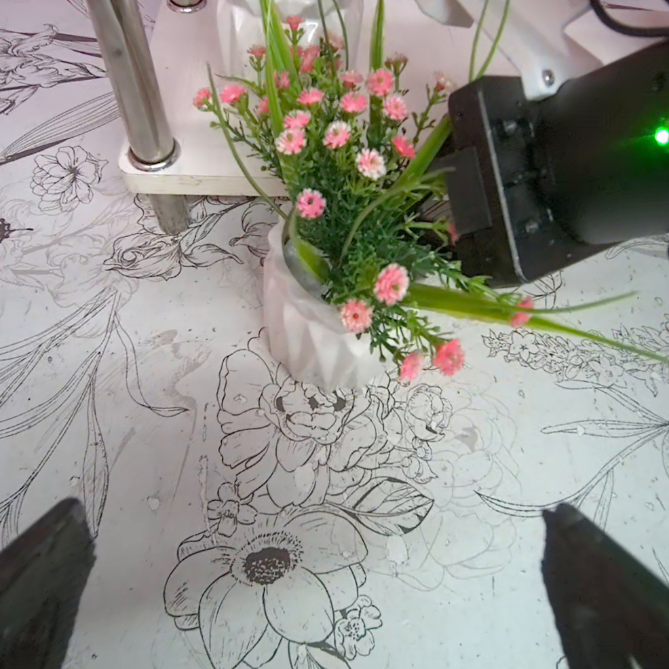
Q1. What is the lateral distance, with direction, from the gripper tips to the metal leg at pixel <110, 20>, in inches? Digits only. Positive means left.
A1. 3.7

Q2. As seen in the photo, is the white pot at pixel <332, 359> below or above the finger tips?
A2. Above

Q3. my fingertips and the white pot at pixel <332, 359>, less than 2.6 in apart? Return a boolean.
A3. False

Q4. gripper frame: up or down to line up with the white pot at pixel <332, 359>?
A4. down

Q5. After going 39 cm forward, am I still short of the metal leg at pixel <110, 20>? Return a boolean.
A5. False

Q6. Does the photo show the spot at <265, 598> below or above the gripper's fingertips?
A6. Below

